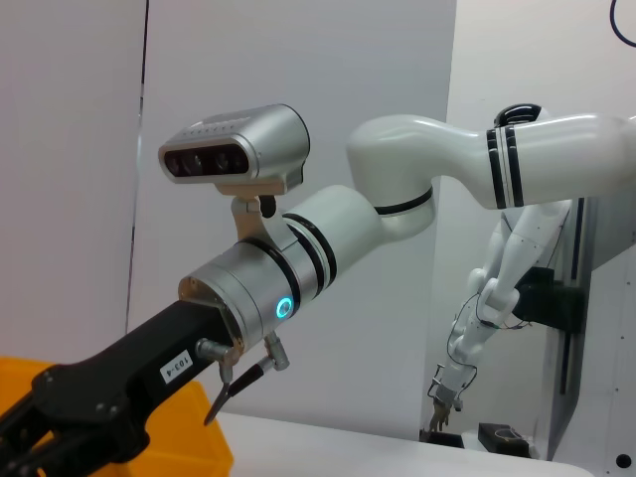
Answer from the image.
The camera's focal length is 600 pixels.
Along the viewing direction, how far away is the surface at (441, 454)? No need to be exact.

70 cm.

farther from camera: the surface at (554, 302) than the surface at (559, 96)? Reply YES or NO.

NO.

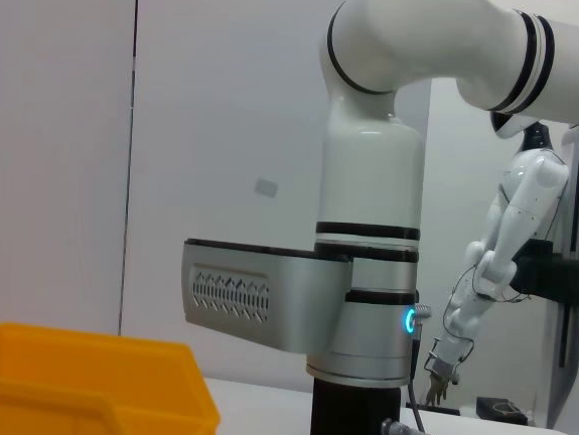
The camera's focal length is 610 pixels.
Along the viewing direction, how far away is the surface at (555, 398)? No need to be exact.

191 cm.

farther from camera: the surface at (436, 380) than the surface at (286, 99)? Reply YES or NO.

YES.

